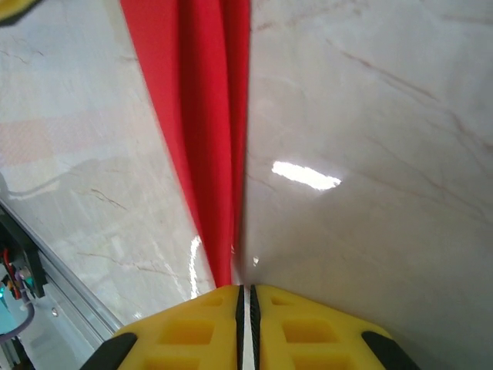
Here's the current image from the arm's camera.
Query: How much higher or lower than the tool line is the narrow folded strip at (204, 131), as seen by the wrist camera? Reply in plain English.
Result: To bring the jaws onto the narrow folded strip at (204, 131) vertically in the wrist view, the gripper should travel 5.0 centimeters up.
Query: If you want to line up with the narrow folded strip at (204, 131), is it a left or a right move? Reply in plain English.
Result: To reach the narrow folded strip at (204, 131), the hand has to go left.
